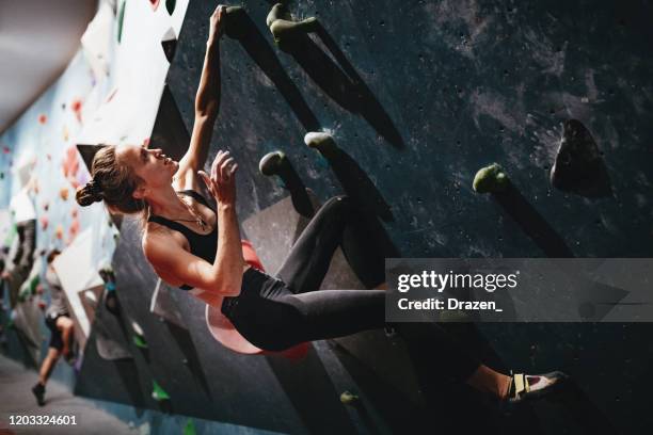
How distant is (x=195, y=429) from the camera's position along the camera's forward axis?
275 centimetres

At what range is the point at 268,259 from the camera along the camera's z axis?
221 centimetres

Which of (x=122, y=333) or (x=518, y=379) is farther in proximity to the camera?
(x=122, y=333)

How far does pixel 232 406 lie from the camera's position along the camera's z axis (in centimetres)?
257

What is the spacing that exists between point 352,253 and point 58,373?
2906 mm

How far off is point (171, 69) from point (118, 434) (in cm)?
183

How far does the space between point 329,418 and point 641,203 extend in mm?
1264

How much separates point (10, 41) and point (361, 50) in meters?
2.52

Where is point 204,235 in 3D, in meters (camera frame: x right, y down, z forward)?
(-0.39, 0.06, 2.01)

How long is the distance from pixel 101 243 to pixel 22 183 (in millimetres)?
1832

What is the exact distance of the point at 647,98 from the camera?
138 centimetres

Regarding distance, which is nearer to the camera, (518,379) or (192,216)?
(518,379)

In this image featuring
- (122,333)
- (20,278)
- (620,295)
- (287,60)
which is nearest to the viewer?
(620,295)

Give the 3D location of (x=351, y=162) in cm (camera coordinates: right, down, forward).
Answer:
(8, -17, 191)

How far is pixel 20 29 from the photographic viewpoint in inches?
130

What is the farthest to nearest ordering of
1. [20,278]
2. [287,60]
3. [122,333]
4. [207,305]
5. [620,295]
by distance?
1. [20,278]
2. [122,333]
3. [207,305]
4. [287,60]
5. [620,295]

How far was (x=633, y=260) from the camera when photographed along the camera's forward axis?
1503 millimetres

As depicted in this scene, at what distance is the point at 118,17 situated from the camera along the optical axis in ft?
8.89

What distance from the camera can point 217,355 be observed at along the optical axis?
2.51 metres

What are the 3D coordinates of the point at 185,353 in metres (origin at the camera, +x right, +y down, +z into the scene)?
(-0.60, 0.58, 2.68)

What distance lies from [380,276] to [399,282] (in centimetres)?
8

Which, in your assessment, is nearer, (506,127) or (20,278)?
(506,127)

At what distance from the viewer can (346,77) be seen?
6.05ft
